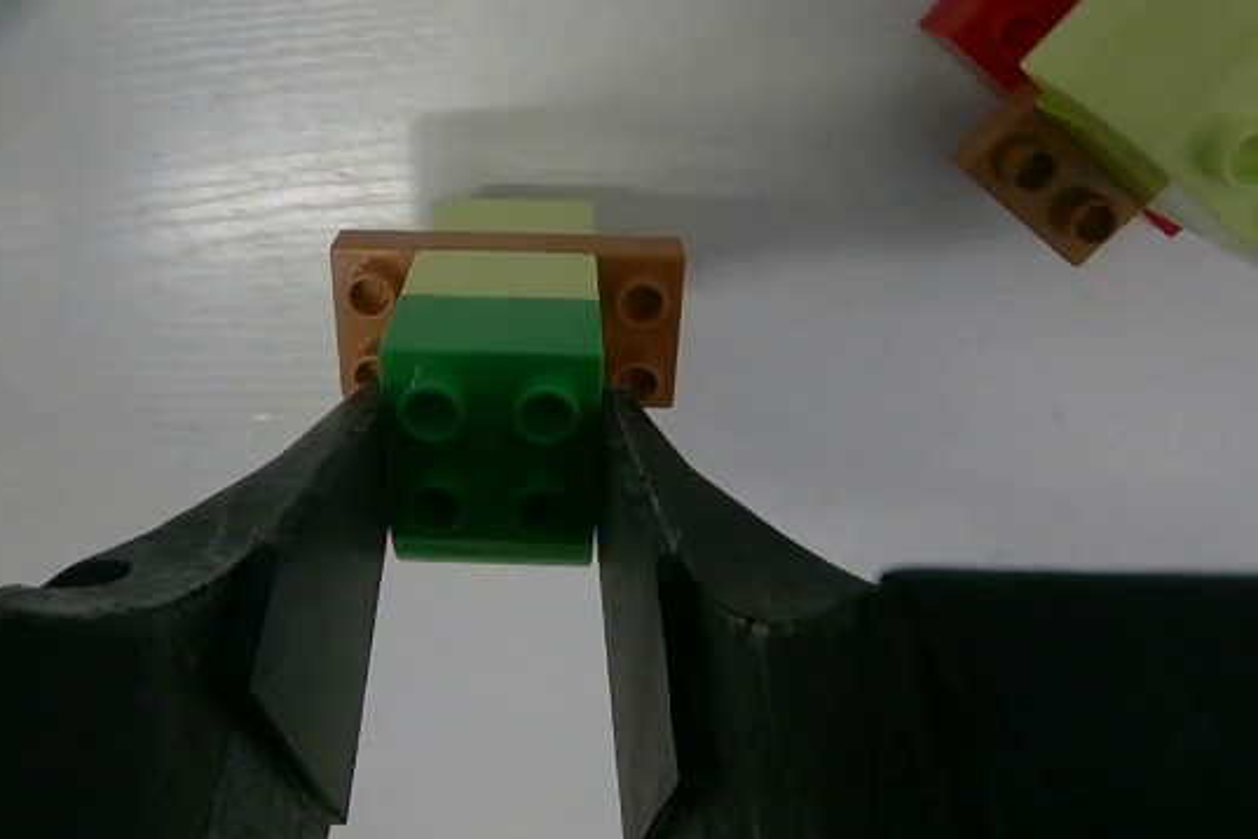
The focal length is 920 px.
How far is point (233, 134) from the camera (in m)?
0.20
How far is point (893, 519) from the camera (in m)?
0.23
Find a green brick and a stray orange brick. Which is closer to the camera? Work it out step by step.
Green brick: at (490, 383), depth: about 13.4 cm
Stray orange brick: at (1020, 158), depth: about 16.4 cm
Compare the depths: 13.4 < 16.4
Answer: green brick
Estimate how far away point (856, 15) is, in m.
0.18
